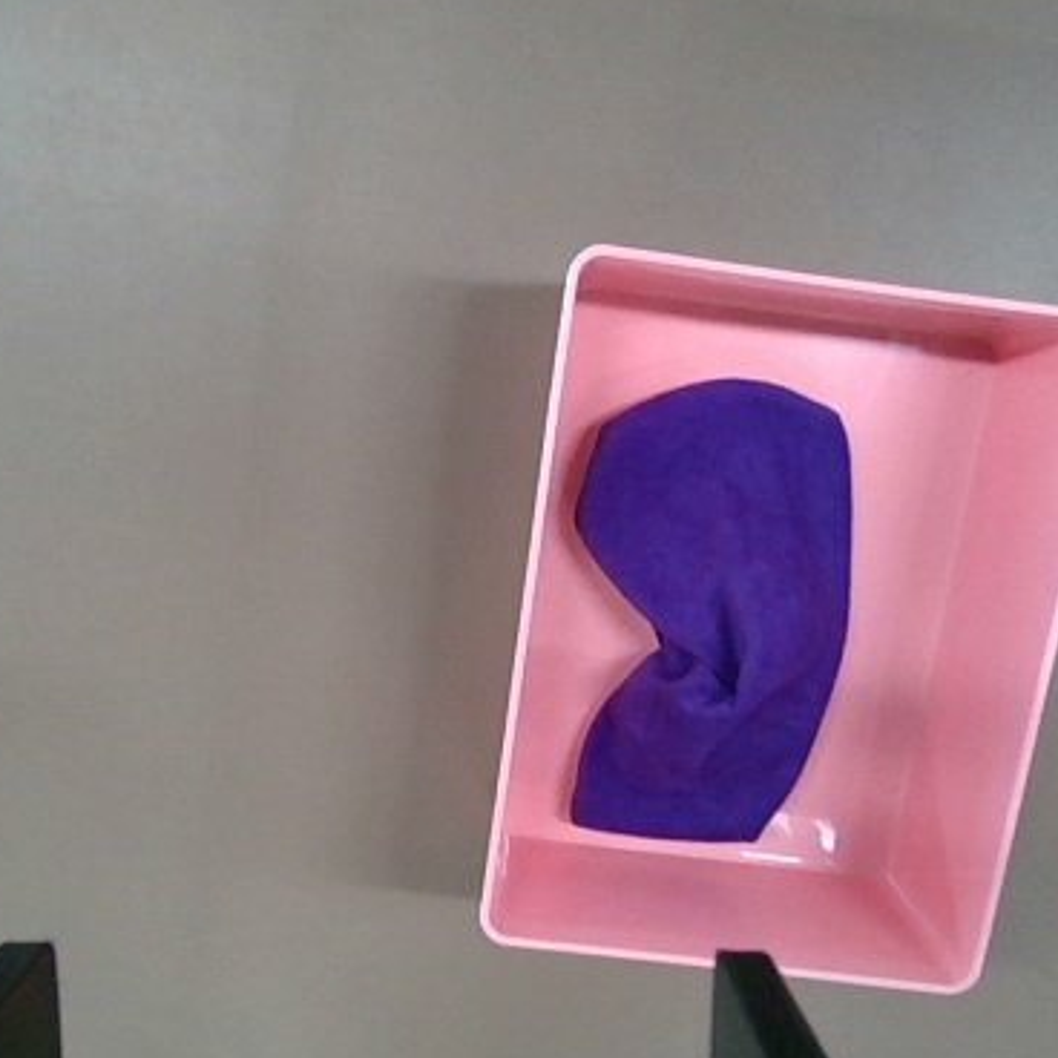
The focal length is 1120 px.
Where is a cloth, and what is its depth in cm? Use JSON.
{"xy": [714, 504], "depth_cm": 55.7}
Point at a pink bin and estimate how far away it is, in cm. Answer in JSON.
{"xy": [976, 403], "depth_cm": 57.2}
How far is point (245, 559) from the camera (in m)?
0.591
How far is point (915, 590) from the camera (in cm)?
59.2
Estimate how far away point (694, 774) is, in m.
0.578
